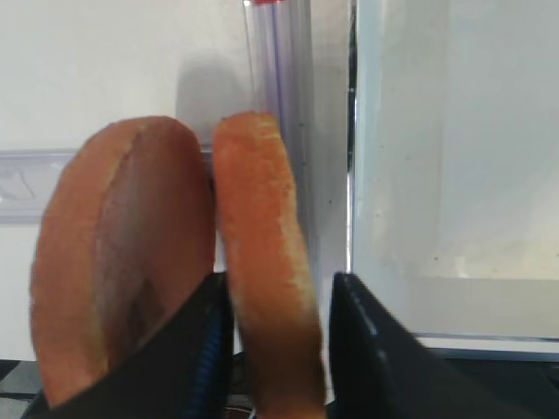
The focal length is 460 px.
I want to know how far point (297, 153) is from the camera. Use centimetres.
17.6 centimetres
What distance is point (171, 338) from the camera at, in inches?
3.4 inches
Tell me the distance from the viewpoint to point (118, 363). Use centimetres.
10.7 centimetres
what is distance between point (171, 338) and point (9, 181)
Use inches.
6.0 inches
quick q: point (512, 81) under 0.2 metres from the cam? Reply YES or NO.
YES
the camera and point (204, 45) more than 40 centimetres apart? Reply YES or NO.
NO
